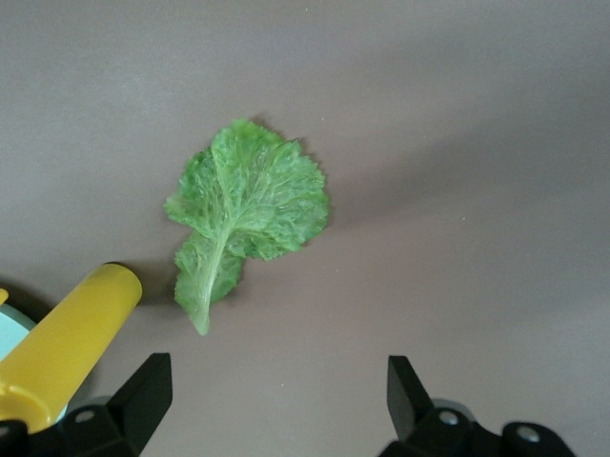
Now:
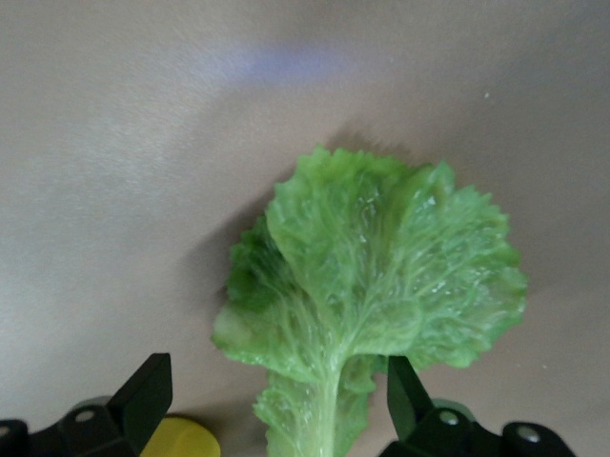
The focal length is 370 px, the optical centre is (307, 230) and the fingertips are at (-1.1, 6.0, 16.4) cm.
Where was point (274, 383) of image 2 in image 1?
[191, 239]
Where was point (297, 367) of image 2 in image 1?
[207, 228]
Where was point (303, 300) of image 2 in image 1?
[218, 197]
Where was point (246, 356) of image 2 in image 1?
[180, 218]
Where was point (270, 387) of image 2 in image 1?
[188, 241]
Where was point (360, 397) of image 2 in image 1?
[237, 263]
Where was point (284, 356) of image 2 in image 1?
[201, 221]
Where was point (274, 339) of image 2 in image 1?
[197, 214]
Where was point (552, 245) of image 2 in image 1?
[343, 198]
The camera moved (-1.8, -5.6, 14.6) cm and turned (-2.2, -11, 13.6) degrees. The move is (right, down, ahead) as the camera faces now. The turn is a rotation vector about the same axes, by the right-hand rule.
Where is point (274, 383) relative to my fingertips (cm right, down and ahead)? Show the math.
Same point in image 1: (191, 239)
Lens distortion: small
With the camera's turn undone = (191, 239) rotated by (2.2, 11, -13.6) degrees = (268, 243)
Parallax in y = 243 - 383 = -140 px
Pixels from centre = 243 - 230 = 13 px
Depth = (focal length * move down - pixels from centre * move ahead) / parallax = (370 * (-5.6) - 13 * 14.6) / (-140) = (-2072 - 189.8) / (-140) = -2261.8 / (-140) = 16.2 cm
Right of the camera = (x - centre x) * depth / focal length = (274 - 307) * 16.2 / 370 = -1.4 cm
Down from the camera = (y - centre y) * depth / focal length = (383 - 230) * 16.2 / 370 = 6.7 cm
Offset = (right, down, depth) - fingertips = (-1.4, 6.7, 16.2) - (-1.1, 6.0, 16.4) = (-0.3, 0.7, -0.2) cm
Between the fingers? yes
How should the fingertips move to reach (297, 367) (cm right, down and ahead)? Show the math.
Same point in image 1: (207, 228)
Lens distortion: small
With the camera's turn undone = (207, 228) rotated by (2.2, 11, -13.6) degrees = (280, 229)
Parallax in y = 229 - 367 = -138 px
Pixels from centre = 229 - 230 = -1 px
Depth = (focal length * move down - pixels from centre * move ahead) / parallax = (370 * (-5.6) - (-1) * 14.6) / (-138) = (-2072 - (-14.6)) / (-138) = -2057.4 / (-138) = 14.9 cm
Right of the camera = (x - centre x) * depth / focal length = (297 - 307) * 14.9 / 370 = -0.4 cm
Down from the camera = (y - centre y) * depth / focal length = (367 - 230) * 14.9 / 370 = 5.5 cm
Offset = (right, down, depth) - fingertips = (-0.4, 5.5, 14.9) - (-1.1, 6.0, 16.4) = (0.7, -0.5, -1.5) cm
Between the fingers? yes
